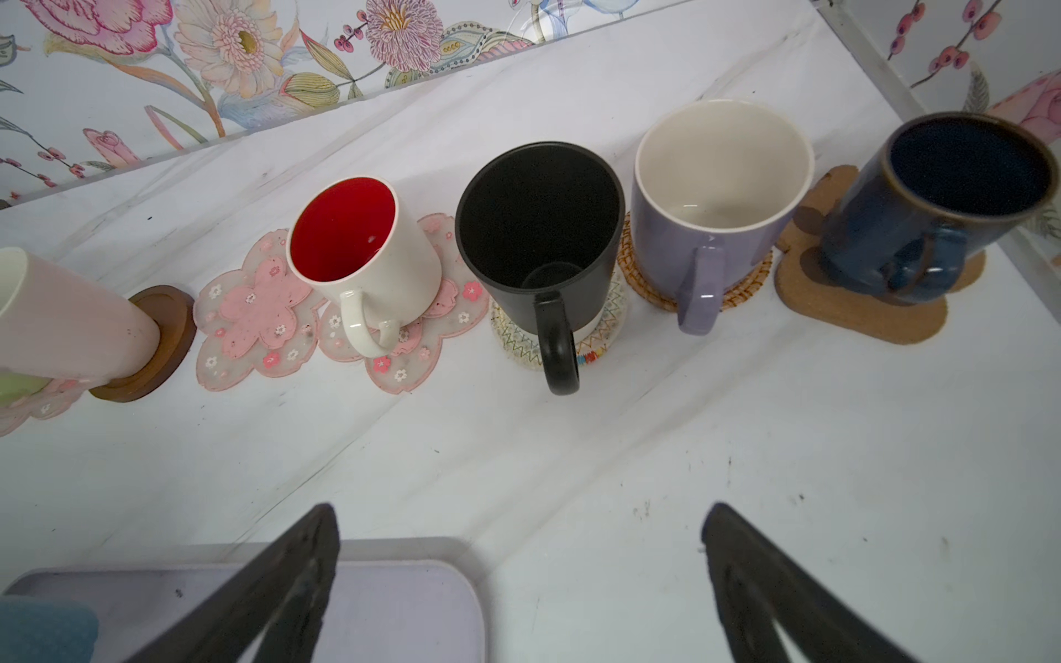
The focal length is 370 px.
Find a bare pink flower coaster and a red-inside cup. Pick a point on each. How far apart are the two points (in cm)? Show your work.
Bare pink flower coaster: at (256, 307), depth ≈ 35.1 cm
Red-inside cup: at (344, 224), depth ≈ 28.8 cm
Difference in the image plane ≈ 12.7 cm
Depth difference = 35.1 − 28.8 = 6.3 cm
Total distance = √(difference in the image plane² + depth difference²) = √(12.7² + 6.3²) = 14.2 cm
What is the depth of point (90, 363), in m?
0.30
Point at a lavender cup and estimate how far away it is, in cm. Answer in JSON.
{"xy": [724, 164], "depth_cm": 24.0}
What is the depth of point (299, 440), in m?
0.29
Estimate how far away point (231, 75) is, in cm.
45.8
